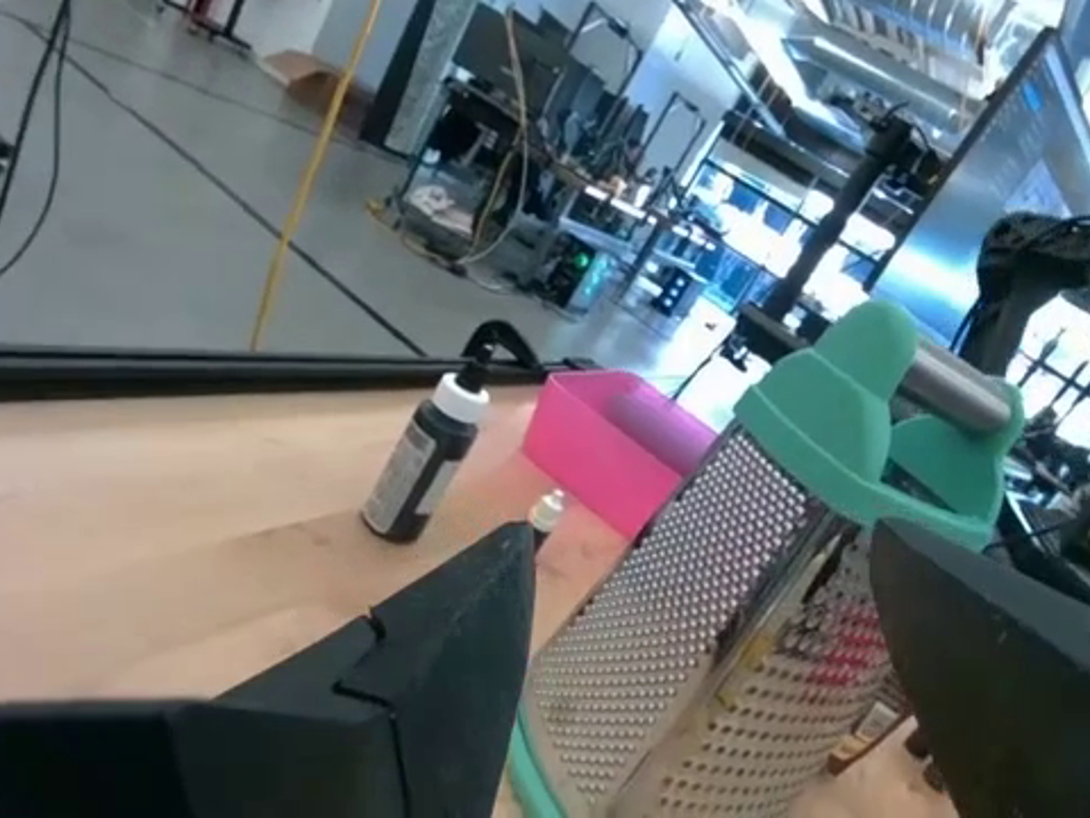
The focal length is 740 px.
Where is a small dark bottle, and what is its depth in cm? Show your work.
Pixel: (439, 435)
Endpoints: (409, 427), (461, 456)
Size in pixels = √((461 − 409)² + (456 − 427)²) = 60 px
Real size ≈ 3.1 cm
Distance from the camera = focal length × real size / size in pixels = 740 × 3.1 / 60 = 38.2 cm
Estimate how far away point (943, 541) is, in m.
0.096
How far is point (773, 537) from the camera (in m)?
0.265
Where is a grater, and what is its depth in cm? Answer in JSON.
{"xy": [707, 678], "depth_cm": 27.3}
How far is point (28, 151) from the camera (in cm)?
256.6
